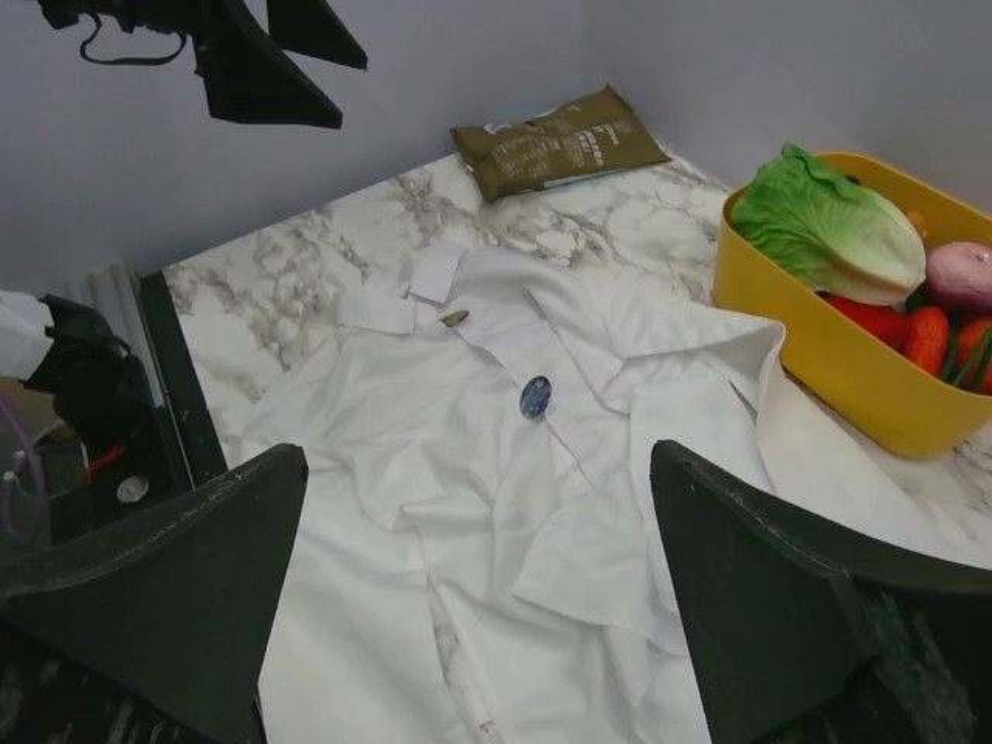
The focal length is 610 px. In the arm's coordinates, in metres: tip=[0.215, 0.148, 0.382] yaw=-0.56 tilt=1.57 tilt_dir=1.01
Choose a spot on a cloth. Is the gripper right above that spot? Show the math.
Cloth: at (470, 512)
Spot straight below the gripper: (525, 732)
Error right in the image: about -0.041 m
Error up in the image: about 0.164 m
Image right, in the arm's axes = (cos(yaw), sin(yaw)) = (cos(-0.56), sin(-0.56)) = (0.847, -0.531)
Image up, in the arm's axes = (-sin(yaw), cos(yaw)) = (0.531, 0.847)
Move = error right * image right + error up * image up = -0.041 * (0.847, -0.531) + 0.164 * (0.531, 0.847) = (0.052, 0.161) m
New position = tip + move = (0.215, 0.148) + (0.052, 0.161) = (0.267, 0.309) m
Distance to move = sqrt(0.052^2 + 0.161^2) = 0.169 m
Lined up (within 0.02 m)? 0.169 >= 0.02, so no
